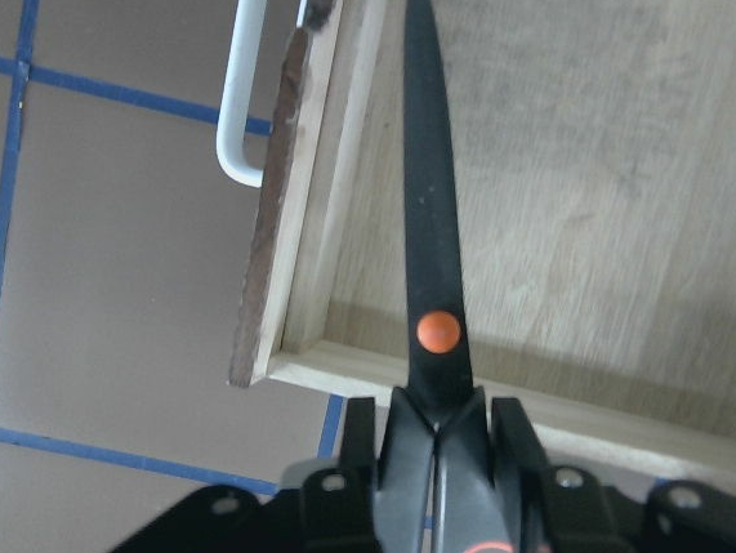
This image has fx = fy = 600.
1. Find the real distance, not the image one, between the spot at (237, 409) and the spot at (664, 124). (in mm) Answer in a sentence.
The vector from the spot at (237, 409) to the spot at (664, 124) has a length of 309 mm.
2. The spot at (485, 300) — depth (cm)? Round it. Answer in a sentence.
The spot at (485, 300) has a depth from the camera of 29 cm.
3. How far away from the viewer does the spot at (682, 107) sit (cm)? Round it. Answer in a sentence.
The spot at (682, 107) appears at a camera distance of 28 cm.
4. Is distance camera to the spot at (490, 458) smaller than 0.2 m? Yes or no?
Yes
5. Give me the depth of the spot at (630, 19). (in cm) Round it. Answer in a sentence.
From the lens, the spot at (630, 19) is about 28 cm away.
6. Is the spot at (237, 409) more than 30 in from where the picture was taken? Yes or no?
No
